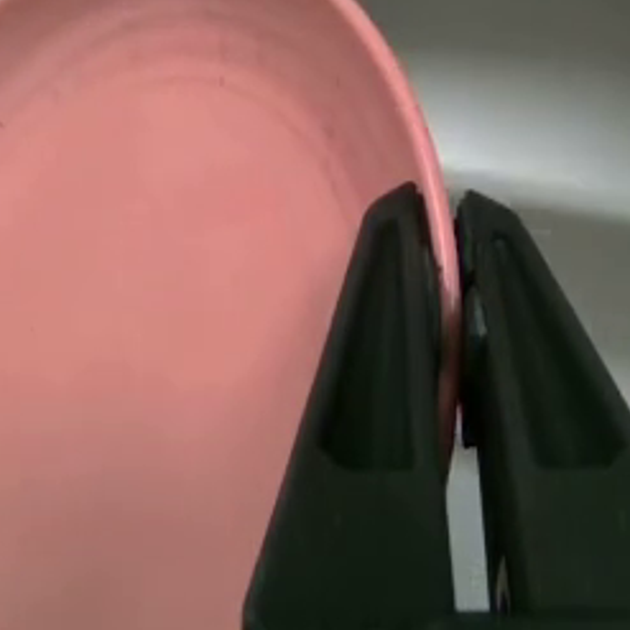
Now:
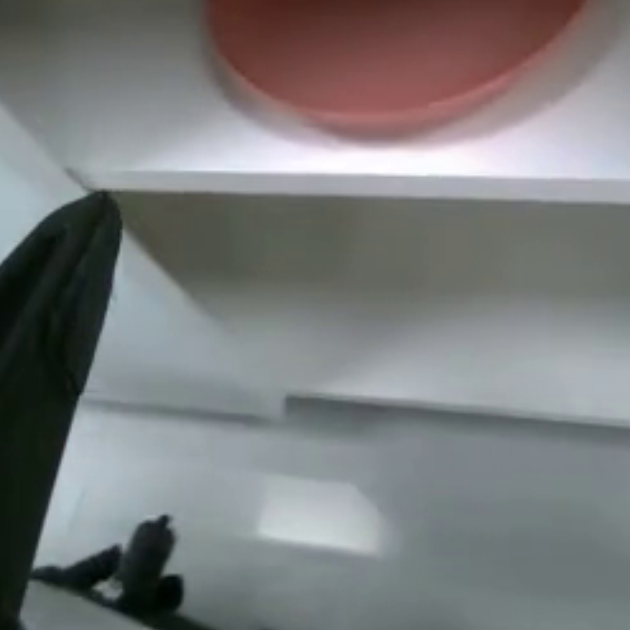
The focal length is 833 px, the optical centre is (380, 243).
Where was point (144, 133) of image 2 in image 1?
hidden
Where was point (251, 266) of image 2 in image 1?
hidden
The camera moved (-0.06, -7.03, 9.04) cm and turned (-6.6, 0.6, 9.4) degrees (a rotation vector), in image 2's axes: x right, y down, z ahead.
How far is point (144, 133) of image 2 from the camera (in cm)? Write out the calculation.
In image 1: hidden, so can't triangulate
Estimated depth ≈ 33.1 cm
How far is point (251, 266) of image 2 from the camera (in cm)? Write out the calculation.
In image 1: hidden, so can't triangulate
Estimated depth ≈ 60.9 cm
